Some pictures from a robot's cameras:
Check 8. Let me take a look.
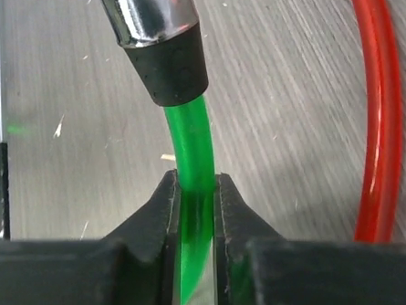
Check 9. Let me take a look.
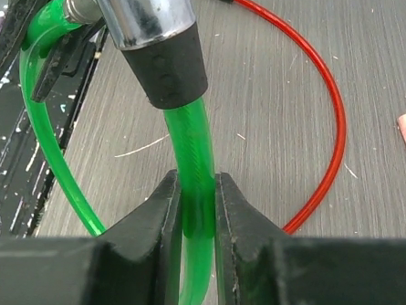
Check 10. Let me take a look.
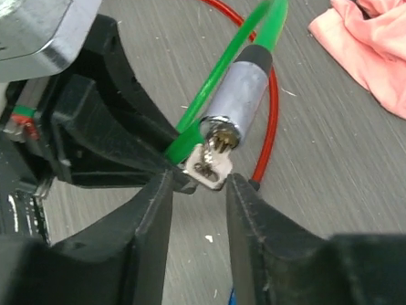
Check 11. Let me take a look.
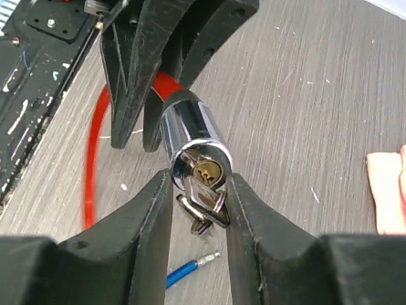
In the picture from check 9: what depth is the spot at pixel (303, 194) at Roughly 46.2cm from the viewpoint.
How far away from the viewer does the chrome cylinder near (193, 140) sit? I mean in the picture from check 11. 13.5cm or so.
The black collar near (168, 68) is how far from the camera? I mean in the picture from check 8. Estimated at 9.1cm.
